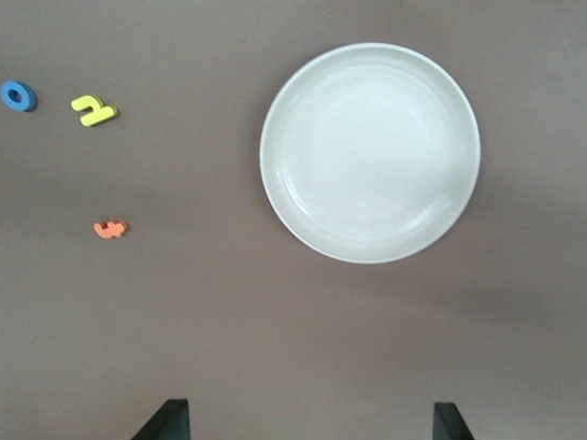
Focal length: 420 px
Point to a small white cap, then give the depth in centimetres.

I can't tell, because I don't see any small white cap.

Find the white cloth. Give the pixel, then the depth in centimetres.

I can't see the white cloth here.

